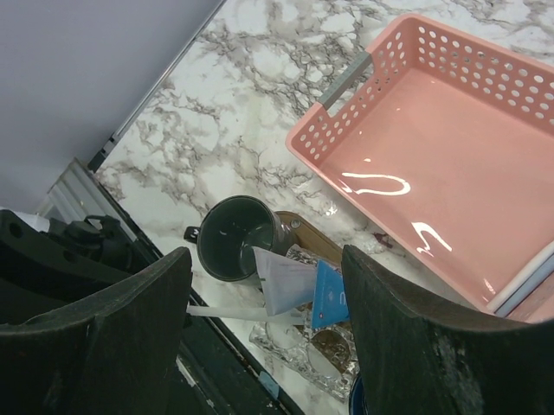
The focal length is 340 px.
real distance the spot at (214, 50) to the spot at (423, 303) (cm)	65.2
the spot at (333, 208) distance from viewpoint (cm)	43.4
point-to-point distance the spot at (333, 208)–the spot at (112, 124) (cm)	53.3
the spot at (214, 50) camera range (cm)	62.8
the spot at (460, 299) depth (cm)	34.5
